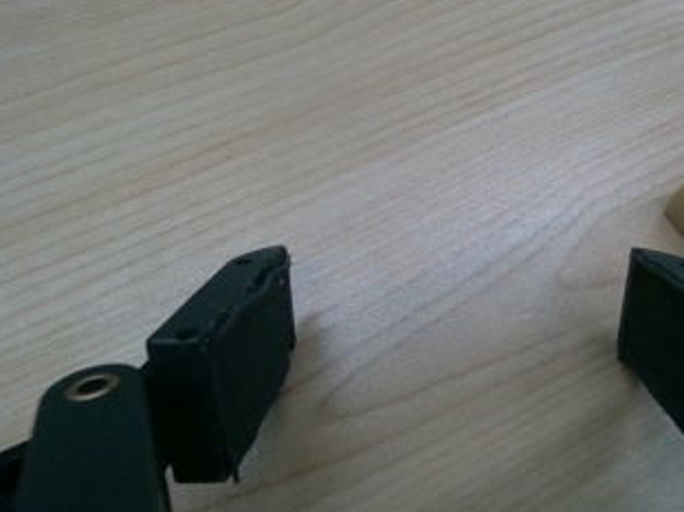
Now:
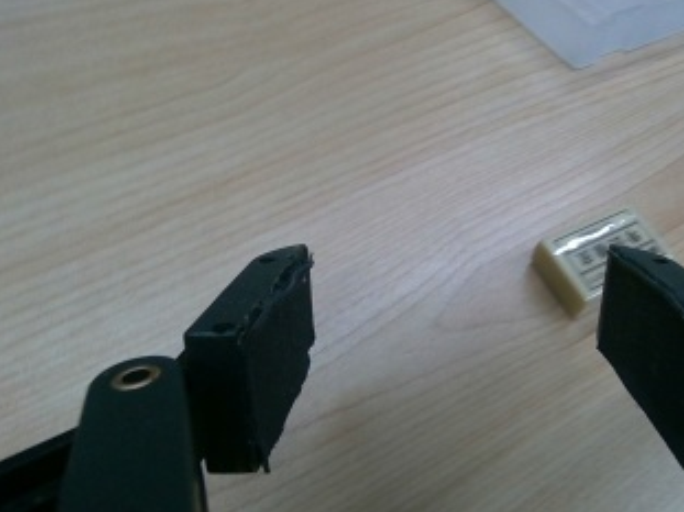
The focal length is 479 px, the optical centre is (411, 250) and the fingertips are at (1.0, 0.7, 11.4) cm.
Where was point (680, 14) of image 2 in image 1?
out of view
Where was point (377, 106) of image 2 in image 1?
[465, 34]
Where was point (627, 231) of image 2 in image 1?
out of view
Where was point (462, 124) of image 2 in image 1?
[567, 54]
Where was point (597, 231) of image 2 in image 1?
out of view
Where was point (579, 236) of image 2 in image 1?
out of view
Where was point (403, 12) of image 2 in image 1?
out of view
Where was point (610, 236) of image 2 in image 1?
out of view
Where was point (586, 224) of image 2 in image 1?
out of view
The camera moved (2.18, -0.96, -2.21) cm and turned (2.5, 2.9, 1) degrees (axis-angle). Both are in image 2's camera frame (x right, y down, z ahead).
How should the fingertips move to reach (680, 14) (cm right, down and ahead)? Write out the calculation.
Match in image 1: out of view, so can't triangulate
Depth ≈ 20.8 cm
Right of the camera ≈ 11.8 cm
Down from the camera ≈ -10.4 cm
From the fingertips = (right, down, depth) - fingertips = (11.8, -10.4, 20.8) - (1.0, 0.7, 11.4) = (10.8, -11.1, 9.4) cm
Would the fingertips close on that exact spot? no
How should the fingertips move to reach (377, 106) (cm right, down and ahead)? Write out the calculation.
Match in image 1: (465, 34)
Lens distortion: small
With the camera's turn undone = (465, 34) rotated by (-2.5, -2.9, -1) degrees = (436, 59)
Disparity in x = 436 - 377 = 59 px
Pixels from centre = 436 - 411 = 25 px
Depth = (focal length · move right - pixels from centre · move ahead) / disparity = (479 · 2.18 - 25 · (-2.21)) / 59 = (1044.22 - (-55.25)) / 59 = 1099.47 / 59 = 18.6 cm
Right of the camera = (x - centre x) · depth / focal length = (377 - 411) · 18.6 / 479 = -1.3 cm
Down from the camera = (y - centre y) · depth / focal length = (106 - 250) · 18.6 / 479 = -5.6 cm
From the fingertips = (right, down, depth) - fingertips = (-1.3, -5.6, 18.6) - (1.0, 0.7, 11.4) = (-2.3, -6.3, 7.2) cm
Would the fingertips close on that exact spot? no
